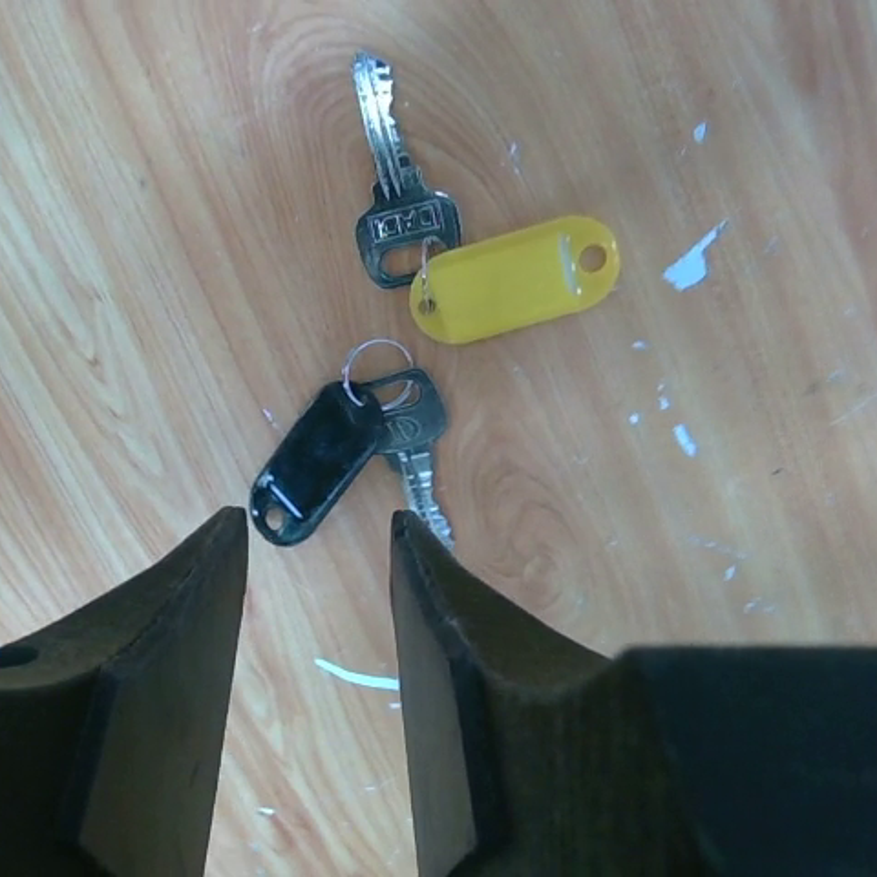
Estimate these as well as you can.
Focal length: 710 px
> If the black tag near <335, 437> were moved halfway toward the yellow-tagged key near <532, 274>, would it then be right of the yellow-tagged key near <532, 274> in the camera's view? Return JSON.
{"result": "no"}
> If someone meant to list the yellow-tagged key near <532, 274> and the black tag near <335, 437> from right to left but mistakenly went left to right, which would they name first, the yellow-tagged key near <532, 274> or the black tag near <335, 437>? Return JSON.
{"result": "the black tag"}
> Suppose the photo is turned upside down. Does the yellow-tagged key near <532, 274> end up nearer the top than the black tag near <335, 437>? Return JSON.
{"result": "no"}
